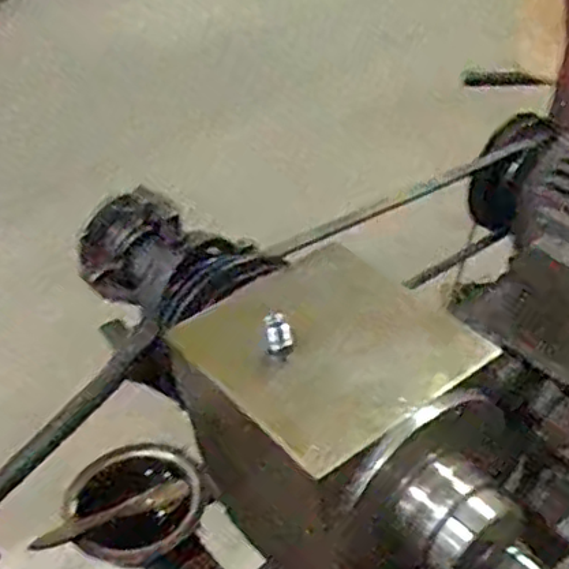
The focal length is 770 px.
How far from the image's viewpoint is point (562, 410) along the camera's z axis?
707mm

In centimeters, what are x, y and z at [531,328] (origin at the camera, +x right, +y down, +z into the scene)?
(23.0, 4.2, 70.5)

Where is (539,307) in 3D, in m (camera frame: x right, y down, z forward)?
(0.235, 0.022, 0.698)

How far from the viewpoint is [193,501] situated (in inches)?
28.70

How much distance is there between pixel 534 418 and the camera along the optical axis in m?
0.712

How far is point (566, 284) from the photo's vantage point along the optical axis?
27.12 inches

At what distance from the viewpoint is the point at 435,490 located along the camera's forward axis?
1.508 ft

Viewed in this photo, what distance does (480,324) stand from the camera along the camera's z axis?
2.371ft

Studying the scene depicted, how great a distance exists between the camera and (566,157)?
767 millimetres

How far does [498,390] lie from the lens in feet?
2.341

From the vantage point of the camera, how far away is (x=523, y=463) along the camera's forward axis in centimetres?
71.8

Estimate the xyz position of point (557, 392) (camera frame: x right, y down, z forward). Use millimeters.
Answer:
(258, 102, 707)
